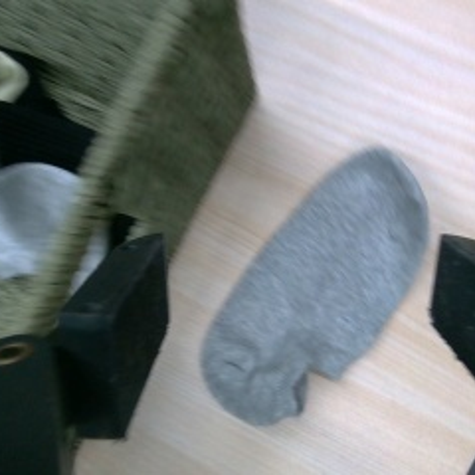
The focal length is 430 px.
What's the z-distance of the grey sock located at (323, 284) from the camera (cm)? around 23.5 cm
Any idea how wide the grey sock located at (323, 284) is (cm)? around 7.7 cm
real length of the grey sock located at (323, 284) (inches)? around 6.2 in
